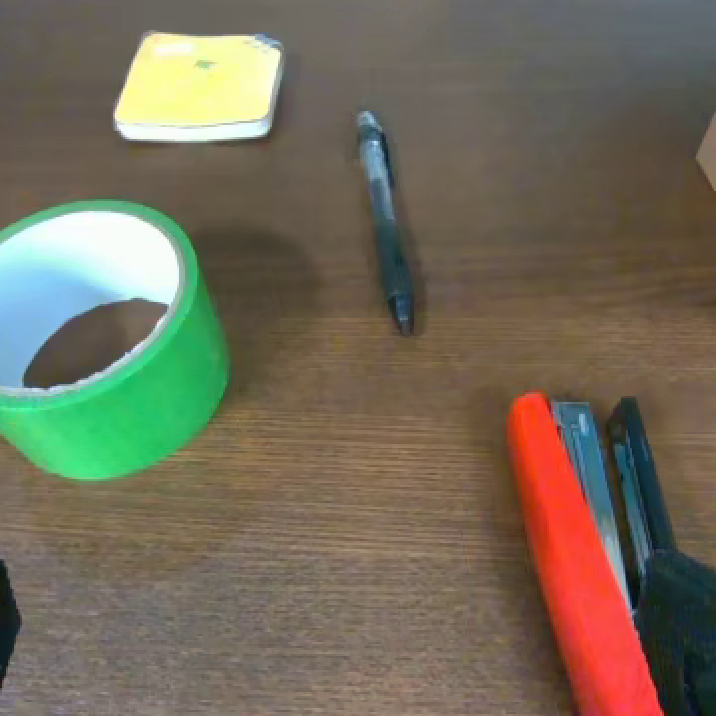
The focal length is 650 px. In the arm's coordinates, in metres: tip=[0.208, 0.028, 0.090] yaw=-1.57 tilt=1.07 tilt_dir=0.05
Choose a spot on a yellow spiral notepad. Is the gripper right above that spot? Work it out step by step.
Yellow spiral notepad: pixel (203, 80)
Going straight down, the gripper lands at: (362, 696)
Gap right in the picture ≈ -0.081 m
Gap up in the picture ≈ 0.296 m
Picture right, in the arm's axes = (cos(yaw), sin(yaw)) = (cos(-1.57), sin(-1.57)) = (0.001, -1.000)
Picture up, in the arm's axes = (-sin(yaw), cos(yaw)) = (1.000, 0.001)
Move = gap right * picture right + gap up * picture up = -0.081 * (0.001, -1.000) + 0.296 * (1.000, 0.001) = (0.296, 0.081) m
Goal = tip + move = (0.208, 0.028) + (0.296, 0.081) = (0.504, 0.109) m
Distance to move = sqrt(0.296^2 + 0.081^2) = 0.307 m
Lined up (within 0.02 m)? 0.307 >= 0.02, so no
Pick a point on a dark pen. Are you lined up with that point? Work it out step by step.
Dark pen: pixel (398, 287)
Going straight down, the gripper lands at: (362, 696)
Gap right in the picture ≈ 0.017 m
Gap up in the picture ≈ 0.145 m
Picture right, in the arm's axes = (cos(yaw), sin(yaw)) = (cos(-1.57), sin(-1.57)) = (0.001, -1.000)
Picture up, in the arm's axes = (-sin(yaw), cos(yaw)) = (1.000, 0.001)
Move = gap right * picture right + gap up * picture up = 0.017 * (0.001, -1.000) + 0.145 * (1.000, 0.001) = (0.145, -0.017) m
Goal = tip + move = (0.208, 0.028) + (0.145, -0.017) = (0.353, 0.011) m
Distance to move = sqrt(0.145^2 + (-0.017)^2) = 0.146 m
Lined up (within 0.02 m)? 0.146 >= 0.02, so no
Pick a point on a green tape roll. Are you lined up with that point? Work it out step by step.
Green tape roll: pixel (92, 255)
Going straight down, the gripper lands at: (362, 696)
Gap right in the picture ≈ -0.100 m
Gap up in the picture ≈ 0.146 m
Picture right, in the arm's axes = (cos(yaw), sin(yaw)) = (cos(-1.57), sin(-1.57)) = (0.001, -1.000)
Picture up, in the arm's axes = (-sin(yaw), cos(yaw)) = (1.000, 0.001)
Move = gap right * picture right + gap up * picture up = -0.100 * (0.001, -1.000) + 0.146 * (1.000, 0.001) = (0.146, 0.100) m
Goal = tip + move = (0.208, 0.028) + (0.146, 0.100) = (0.354, 0.128) m
Distance to move = sqrt(0.146^2 + 0.100^2) = 0.177 m
Lined up (within 0.02 m)? 0.177 >= 0.02, so no
